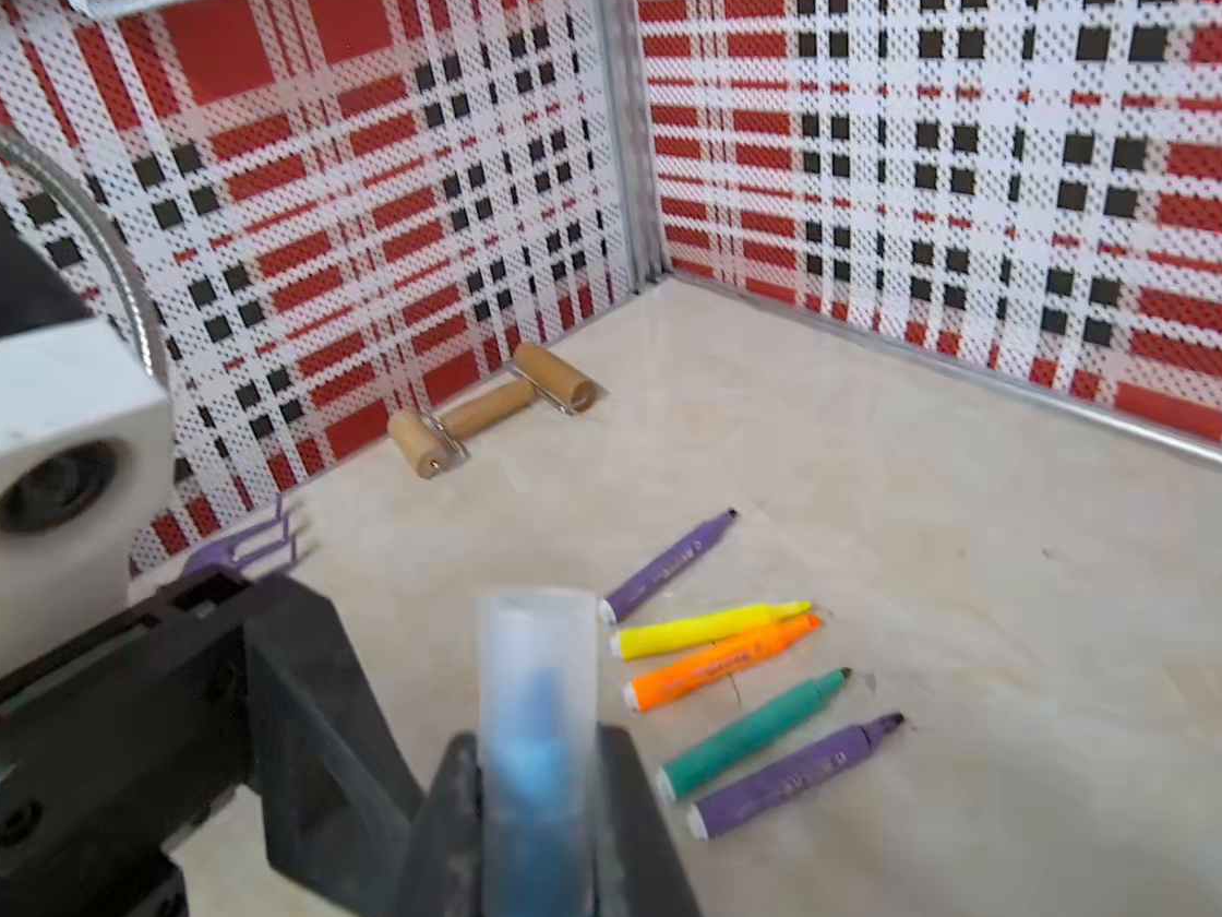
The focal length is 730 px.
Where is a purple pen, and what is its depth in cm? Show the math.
Location: (850, 745)
Edge pixels: (691, 828), (904, 717)
Apparent size = sqrt((904 - 691)^2 + (828 - 717)^2) = 240 px
Actual size: about 12.4 cm
Depth = focal length * actual size / apparent size = 730 * 12.4 / 240 = 37.7 cm
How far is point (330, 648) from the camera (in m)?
0.166
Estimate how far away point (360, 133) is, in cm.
67.1
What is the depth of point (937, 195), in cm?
61.4
